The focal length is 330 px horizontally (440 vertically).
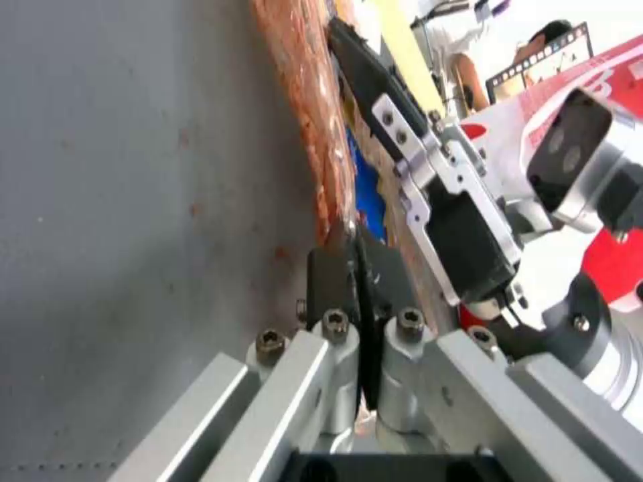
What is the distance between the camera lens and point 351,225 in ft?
0.47

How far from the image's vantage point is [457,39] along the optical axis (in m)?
1.95

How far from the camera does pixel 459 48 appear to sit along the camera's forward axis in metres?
1.85

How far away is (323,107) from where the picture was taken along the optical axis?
14.8cm

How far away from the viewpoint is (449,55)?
6.296 feet

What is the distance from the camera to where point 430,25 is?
202.8cm

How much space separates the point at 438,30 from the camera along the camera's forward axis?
6.565 feet
